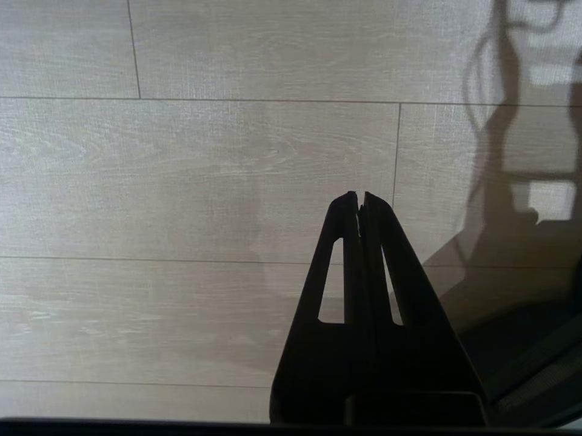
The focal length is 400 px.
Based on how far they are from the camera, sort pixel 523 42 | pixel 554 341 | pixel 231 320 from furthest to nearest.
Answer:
pixel 231 320 > pixel 523 42 > pixel 554 341

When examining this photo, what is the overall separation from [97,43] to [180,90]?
0.318 feet

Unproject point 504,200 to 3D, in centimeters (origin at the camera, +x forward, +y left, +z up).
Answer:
(44.6, -25.3, 2.1)

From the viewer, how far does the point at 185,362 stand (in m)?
0.565

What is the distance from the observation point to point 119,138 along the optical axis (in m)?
0.471

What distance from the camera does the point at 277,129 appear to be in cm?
44.8

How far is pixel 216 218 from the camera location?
0.490 m

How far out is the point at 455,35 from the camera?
1.299ft

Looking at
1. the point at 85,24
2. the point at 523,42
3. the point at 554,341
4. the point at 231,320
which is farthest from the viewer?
the point at 231,320

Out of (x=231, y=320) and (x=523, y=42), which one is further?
(x=231, y=320)

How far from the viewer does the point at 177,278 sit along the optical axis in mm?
523

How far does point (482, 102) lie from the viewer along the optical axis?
414 mm

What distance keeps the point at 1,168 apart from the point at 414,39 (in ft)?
1.634

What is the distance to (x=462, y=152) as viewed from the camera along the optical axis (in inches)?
17.08

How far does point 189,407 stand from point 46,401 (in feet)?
0.702

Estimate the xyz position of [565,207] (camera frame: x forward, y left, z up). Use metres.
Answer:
(0.441, -0.326, 0.013)

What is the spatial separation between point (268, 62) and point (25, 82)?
0.271 metres

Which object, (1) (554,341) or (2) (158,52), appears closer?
(1) (554,341)

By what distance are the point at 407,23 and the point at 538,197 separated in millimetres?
249

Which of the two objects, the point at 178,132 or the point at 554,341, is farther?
the point at 178,132

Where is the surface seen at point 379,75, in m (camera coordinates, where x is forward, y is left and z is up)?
(0.417, -0.096, 0.153)

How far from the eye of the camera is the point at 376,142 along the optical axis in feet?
1.444

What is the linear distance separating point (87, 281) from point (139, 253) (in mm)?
87
